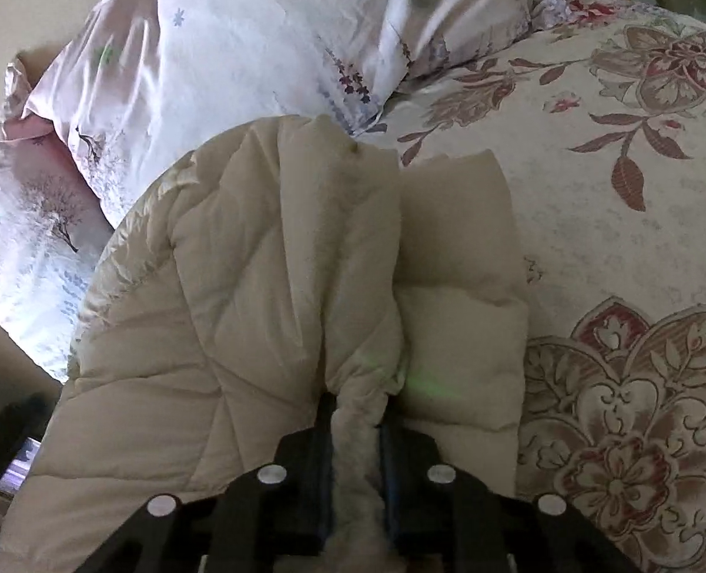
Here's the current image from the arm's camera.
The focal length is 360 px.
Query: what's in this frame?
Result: A black two-fingered gripper is pinching a cream quilted padded item over a bed with floral bedding and pillows.
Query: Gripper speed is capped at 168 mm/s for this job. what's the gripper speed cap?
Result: 168 mm/s
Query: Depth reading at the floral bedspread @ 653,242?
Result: Around 109 mm
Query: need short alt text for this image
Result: Gripper holding a folded cream quilted item above a floral bed.
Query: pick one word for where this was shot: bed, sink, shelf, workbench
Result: Bed
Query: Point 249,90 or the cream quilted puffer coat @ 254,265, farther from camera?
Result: Point 249,90
